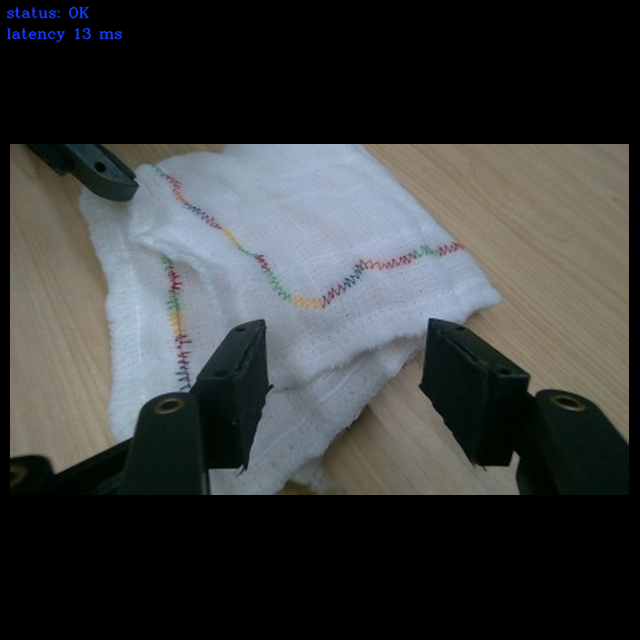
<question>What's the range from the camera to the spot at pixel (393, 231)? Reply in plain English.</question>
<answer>I'd estimate 13.2 cm.</answer>
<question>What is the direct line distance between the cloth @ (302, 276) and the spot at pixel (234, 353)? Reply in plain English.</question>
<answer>Somewhere around 5.6 cm.</answer>
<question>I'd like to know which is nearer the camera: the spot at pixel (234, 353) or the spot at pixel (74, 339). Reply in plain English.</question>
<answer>The spot at pixel (234, 353).</answer>
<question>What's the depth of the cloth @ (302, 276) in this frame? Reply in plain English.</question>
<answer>Depth: 12.3 cm.</answer>
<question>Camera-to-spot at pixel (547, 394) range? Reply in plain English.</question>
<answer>Close to 6.5 cm.</answer>
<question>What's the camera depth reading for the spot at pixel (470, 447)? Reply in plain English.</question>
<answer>7.4 cm or so.</answer>
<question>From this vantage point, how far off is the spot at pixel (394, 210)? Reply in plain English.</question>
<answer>About 13.5 cm from the camera.</answer>
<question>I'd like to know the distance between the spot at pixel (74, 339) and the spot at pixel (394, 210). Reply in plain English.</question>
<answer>Close to 14.5 cm.</answer>
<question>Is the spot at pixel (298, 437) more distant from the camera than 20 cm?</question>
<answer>no</answer>
